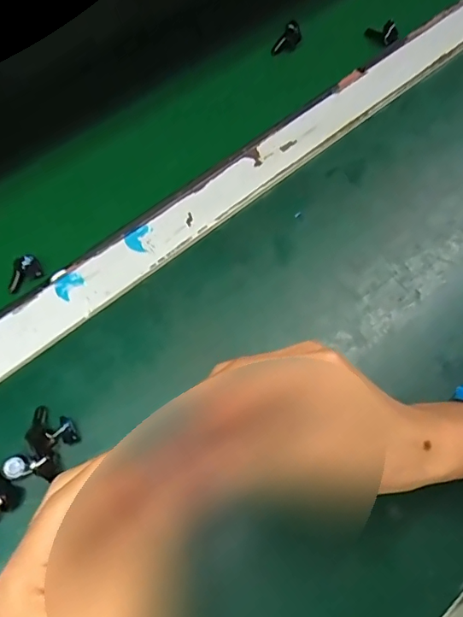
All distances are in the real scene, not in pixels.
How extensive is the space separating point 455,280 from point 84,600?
1.086ft

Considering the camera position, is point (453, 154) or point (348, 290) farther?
point (453, 154)

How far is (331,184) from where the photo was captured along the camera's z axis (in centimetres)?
42.3

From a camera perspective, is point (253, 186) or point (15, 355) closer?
point (15, 355)

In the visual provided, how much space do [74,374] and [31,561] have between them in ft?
0.49

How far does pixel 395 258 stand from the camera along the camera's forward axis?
393 mm

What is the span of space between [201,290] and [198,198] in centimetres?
8.7

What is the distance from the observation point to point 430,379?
0.35 m

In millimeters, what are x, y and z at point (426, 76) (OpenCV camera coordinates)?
(187, -222, 469)

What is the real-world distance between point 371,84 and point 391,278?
8.36 inches

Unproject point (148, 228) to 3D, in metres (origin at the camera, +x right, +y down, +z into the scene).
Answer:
(-0.067, -0.064, 0.395)

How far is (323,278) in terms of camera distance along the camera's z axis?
0.38 metres

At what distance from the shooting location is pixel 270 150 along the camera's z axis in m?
0.43

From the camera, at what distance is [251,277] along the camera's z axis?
0.38 meters

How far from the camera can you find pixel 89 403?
341 millimetres

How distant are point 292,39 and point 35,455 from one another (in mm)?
440

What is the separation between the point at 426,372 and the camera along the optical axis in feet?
1.17

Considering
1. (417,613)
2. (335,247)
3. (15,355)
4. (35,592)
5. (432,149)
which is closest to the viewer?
(35,592)

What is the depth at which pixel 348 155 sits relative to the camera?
1.441 feet

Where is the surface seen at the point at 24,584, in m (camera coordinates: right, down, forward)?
(-0.087, 0.116, 0.207)

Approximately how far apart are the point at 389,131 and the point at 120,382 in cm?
32.5

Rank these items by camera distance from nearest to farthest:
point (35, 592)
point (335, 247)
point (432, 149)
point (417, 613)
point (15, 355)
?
point (35, 592) → point (417, 613) → point (15, 355) → point (335, 247) → point (432, 149)
